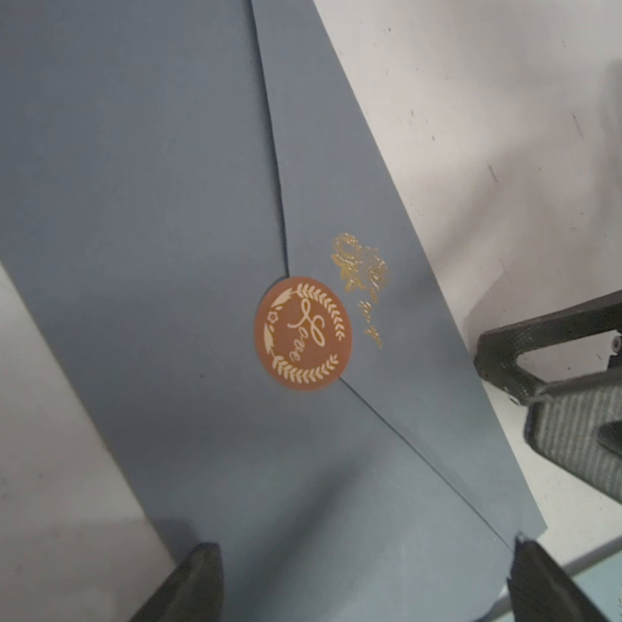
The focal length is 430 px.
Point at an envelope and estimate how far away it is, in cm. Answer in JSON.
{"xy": [111, 60], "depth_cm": 10.8}
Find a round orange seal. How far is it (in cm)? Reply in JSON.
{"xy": [303, 325], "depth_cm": 12.7}
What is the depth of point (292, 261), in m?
0.128
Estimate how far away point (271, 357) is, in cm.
12.0
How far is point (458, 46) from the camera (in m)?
0.195
